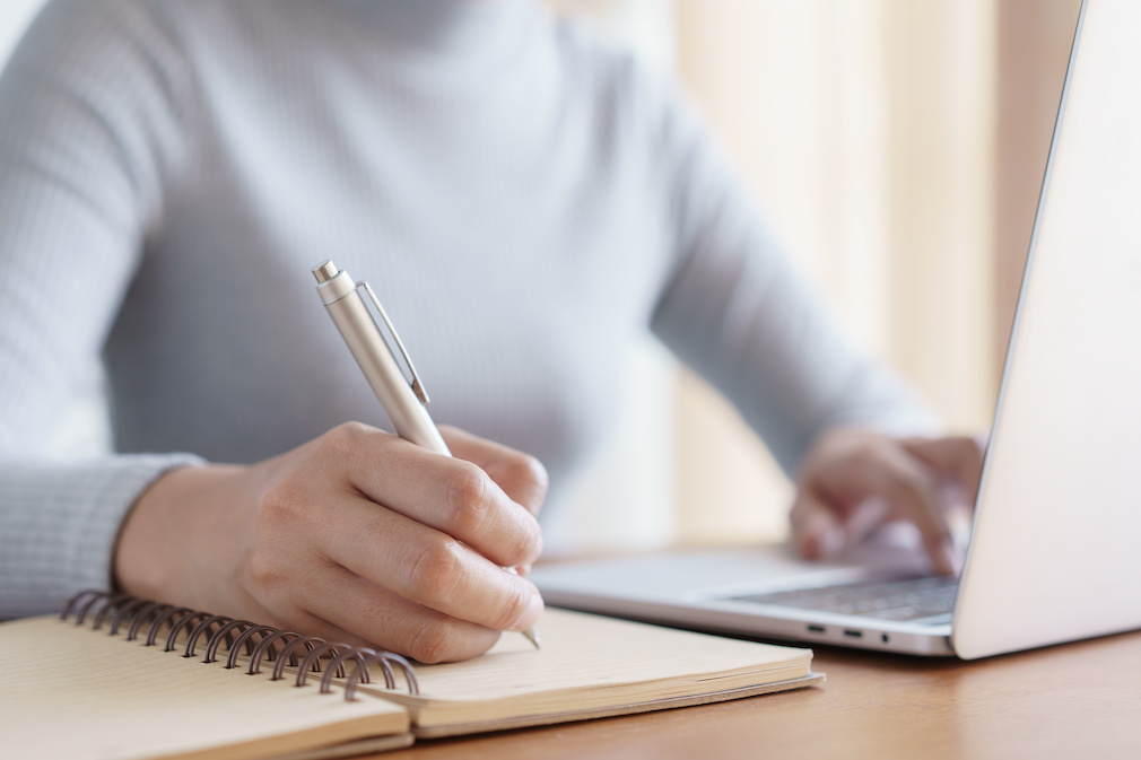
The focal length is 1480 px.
Prompt: Pick the nearer of the laptop keyboard @ (874, 599) and the pen @ (381, 364). Answer in a sentence.
Response: Pretty sure it's the pen.

Prompt: Pick the nearer of the silver pen clip @ (398, 343) and pixel (180, 156). Answer in a sentence.
Response: Pretty sure it's the silver pen clip @ (398, 343).

Prompt: Pick the nearer of pixel (203, 245) and pixel (293, 592). Answer in a sentence.
Response: Pretty sure it's pixel (293, 592).

